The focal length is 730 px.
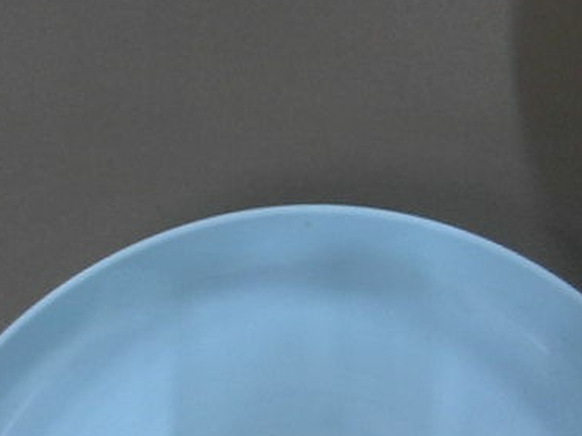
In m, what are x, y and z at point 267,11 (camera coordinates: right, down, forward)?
(-0.006, -0.051, 0.183)

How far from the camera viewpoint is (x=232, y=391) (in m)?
0.167

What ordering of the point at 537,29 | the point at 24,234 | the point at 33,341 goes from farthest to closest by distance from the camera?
1. the point at 537,29
2. the point at 24,234
3. the point at 33,341

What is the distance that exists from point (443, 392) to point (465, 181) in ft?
0.169

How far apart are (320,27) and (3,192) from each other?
8.7 centimetres

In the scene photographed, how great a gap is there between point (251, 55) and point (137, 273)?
0.206 feet

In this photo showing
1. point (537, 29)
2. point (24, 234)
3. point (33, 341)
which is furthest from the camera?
point (537, 29)

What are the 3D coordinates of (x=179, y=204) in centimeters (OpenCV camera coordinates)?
(-2.7, -0.3, 17.4)

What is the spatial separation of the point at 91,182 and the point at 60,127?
15mm

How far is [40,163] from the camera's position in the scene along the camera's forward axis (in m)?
0.172

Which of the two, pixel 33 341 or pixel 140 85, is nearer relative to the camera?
pixel 33 341

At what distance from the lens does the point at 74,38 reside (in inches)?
6.94

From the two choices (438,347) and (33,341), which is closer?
(33,341)

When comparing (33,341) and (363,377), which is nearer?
(33,341)

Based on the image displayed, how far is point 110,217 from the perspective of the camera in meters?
0.172

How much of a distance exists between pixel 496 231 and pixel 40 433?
0.387ft

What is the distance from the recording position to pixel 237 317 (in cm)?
16.8

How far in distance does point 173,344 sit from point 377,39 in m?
0.090

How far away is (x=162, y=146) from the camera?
176 mm

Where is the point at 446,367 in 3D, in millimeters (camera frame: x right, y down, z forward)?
(36, 35, 171)

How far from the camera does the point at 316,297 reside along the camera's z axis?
0.169 meters

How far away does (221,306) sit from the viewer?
16.7cm

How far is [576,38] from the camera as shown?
19.1 centimetres
